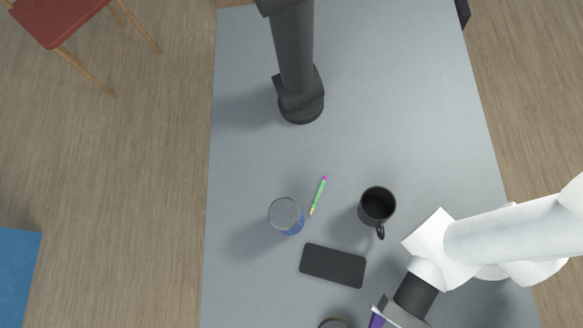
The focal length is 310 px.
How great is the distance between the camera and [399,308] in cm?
56.5

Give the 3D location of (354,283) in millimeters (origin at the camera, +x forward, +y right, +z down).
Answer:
(720, 144, 274)

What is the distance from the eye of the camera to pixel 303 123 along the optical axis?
2.840ft

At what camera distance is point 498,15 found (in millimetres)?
1717

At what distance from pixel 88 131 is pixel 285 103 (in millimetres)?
1571

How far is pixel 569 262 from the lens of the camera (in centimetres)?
129.3

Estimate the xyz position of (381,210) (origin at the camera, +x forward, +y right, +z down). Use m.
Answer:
(0.770, 0.221, 0.114)

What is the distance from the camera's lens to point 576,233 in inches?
15.31

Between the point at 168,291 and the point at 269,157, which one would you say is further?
the point at 168,291

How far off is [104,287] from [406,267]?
1.50m

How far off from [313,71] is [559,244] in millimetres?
566

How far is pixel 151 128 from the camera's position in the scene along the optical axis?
1.77 metres

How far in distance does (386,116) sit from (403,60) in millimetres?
187

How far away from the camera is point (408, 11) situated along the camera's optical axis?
95.6 centimetres

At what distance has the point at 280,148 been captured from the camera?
863 mm

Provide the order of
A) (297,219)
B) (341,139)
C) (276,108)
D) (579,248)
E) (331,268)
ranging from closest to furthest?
(579,248), (297,219), (331,268), (341,139), (276,108)
